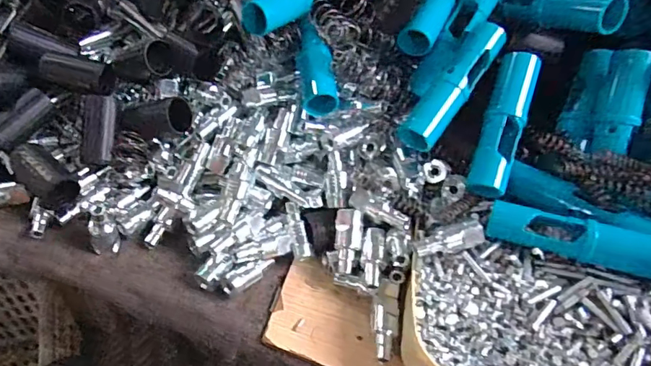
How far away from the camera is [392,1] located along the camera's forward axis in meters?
0.432

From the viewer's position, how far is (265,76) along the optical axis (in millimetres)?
471

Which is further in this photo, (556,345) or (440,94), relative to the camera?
(440,94)

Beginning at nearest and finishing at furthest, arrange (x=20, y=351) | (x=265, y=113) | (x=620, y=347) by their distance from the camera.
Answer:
(x=620, y=347) < (x=265, y=113) < (x=20, y=351)

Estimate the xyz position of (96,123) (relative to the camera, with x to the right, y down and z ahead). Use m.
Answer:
(-0.211, -0.055, 0.413)

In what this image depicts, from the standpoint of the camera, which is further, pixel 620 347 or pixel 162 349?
pixel 162 349

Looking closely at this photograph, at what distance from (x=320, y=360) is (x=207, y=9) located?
36.6 centimetres

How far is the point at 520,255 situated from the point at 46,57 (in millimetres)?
452

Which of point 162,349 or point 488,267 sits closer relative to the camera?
point 488,267

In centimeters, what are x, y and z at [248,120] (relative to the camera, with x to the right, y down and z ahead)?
(-7.2, -5.6, 43.0)

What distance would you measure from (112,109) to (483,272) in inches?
13.40

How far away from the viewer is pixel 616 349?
1.180 feet

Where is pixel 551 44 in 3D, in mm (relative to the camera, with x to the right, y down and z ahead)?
(204, -128, 486)

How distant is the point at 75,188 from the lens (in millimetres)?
396

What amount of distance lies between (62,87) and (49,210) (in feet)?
0.412

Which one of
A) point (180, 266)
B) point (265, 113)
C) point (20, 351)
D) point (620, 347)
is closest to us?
point (620, 347)

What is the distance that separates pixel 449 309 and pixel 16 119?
0.408 metres

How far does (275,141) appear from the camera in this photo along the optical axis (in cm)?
43.0

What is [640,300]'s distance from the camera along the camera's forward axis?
374 millimetres

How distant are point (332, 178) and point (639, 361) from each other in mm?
250

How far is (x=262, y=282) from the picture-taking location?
40.6cm

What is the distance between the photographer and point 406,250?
39.6 centimetres

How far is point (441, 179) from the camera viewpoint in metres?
0.440
